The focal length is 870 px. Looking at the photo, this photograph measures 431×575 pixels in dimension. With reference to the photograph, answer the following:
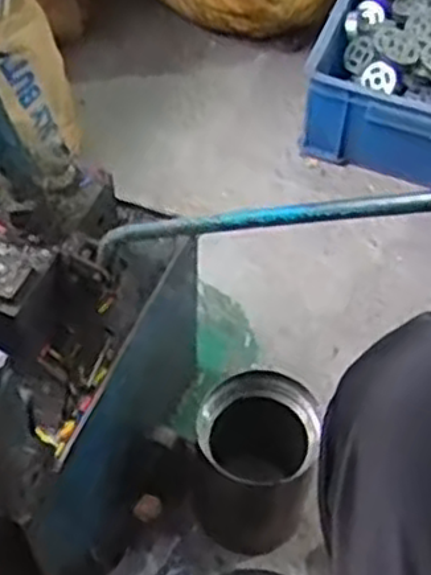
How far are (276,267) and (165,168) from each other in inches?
8.65

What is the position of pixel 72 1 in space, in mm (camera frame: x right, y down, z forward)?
(-224, -451, 1401)

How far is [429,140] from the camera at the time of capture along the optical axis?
1181 millimetres

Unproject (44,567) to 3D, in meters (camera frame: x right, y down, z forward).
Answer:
(-0.140, 0.231, 0.735)

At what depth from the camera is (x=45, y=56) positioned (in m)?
1.17

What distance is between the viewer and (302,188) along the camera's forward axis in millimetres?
1250

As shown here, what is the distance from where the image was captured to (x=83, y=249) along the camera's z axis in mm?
710

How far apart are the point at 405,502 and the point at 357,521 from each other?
3.4cm

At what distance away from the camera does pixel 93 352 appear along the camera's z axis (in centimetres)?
77.9

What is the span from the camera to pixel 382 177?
1.25 metres

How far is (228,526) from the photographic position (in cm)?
89.3

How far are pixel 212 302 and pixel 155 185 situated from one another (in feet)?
0.68

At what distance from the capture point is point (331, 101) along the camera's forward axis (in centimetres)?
119.5

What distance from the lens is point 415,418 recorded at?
43.1 cm

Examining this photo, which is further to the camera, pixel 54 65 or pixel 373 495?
pixel 54 65

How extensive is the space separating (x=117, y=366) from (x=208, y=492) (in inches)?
7.67

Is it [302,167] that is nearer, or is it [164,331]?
[164,331]

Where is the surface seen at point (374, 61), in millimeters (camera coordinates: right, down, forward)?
(225, -320, 1217)

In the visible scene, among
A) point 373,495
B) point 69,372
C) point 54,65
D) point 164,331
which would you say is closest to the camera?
point 373,495

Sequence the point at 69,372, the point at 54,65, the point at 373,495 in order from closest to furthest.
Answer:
the point at 373,495 < the point at 69,372 < the point at 54,65

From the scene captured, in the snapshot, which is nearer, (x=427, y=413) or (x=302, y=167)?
(x=427, y=413)

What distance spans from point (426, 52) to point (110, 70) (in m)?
0.55

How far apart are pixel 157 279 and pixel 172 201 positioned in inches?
17.40
